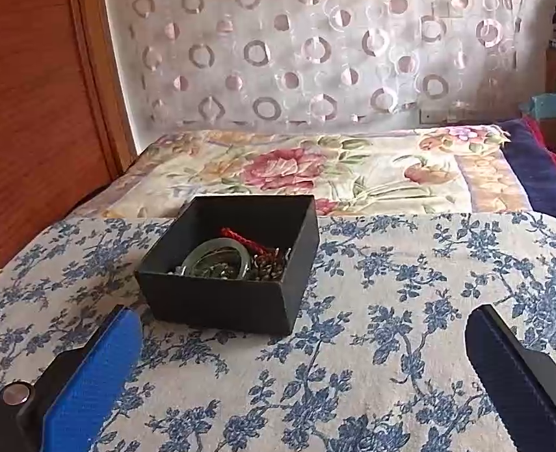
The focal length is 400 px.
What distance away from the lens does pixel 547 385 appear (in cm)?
6.4

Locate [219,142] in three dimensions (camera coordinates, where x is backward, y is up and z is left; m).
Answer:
(-1.501, 0.318, 0.226)

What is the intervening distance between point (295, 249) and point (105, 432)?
0.203 meters

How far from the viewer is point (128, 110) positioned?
234.2cm

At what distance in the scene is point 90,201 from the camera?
45.24 inches

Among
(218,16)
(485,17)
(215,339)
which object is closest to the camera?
(215,339)

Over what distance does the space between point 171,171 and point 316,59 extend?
111.9 centimetres

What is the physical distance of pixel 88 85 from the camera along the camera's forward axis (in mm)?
1269

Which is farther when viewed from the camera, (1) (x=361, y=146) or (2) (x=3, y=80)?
(1) (x=361, y=146)

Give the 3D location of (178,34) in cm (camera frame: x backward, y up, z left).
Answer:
(-203.8, 107.3, 57.9)

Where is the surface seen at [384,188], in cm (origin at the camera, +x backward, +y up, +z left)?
(-108.4, 10.3, -29.6)

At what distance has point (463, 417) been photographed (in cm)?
21.3

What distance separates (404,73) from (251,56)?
2.715 feet

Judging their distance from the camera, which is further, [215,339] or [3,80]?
[3,80]

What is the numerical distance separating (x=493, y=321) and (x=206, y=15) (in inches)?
88.58

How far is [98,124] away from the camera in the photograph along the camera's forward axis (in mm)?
1351

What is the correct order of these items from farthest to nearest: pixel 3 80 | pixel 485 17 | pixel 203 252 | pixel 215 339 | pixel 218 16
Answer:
pixel 218 16 → pixel 485 17 → pixel 3 80 → pixel 203 252 → pixel 215 339

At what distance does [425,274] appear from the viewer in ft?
1.109

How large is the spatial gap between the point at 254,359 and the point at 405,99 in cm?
200.8

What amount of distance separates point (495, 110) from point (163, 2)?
1.953 metres

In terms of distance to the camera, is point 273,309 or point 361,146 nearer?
point 273,309

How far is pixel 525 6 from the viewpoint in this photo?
5.119ft

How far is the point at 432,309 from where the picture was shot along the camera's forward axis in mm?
299
